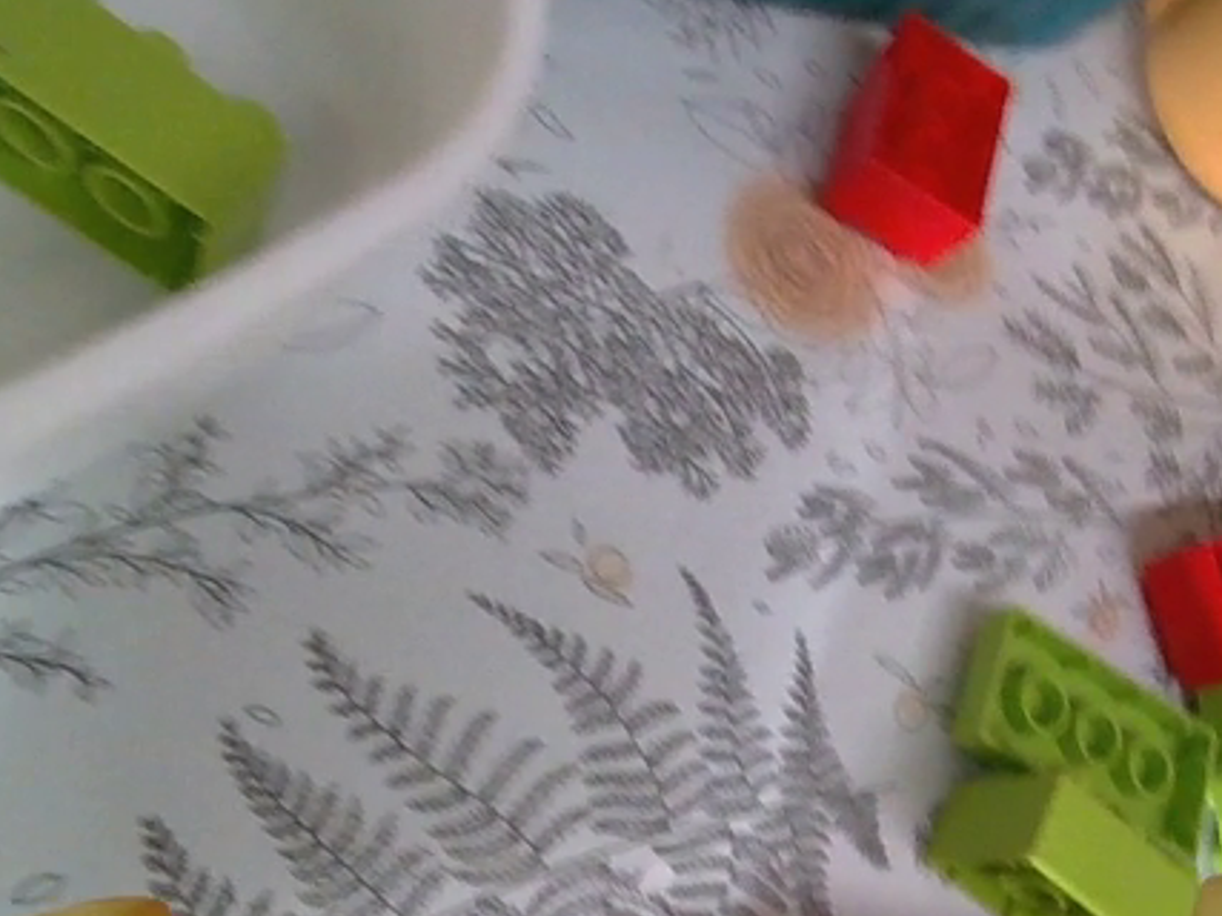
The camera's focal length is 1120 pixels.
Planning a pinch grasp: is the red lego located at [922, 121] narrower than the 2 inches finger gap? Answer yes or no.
yes
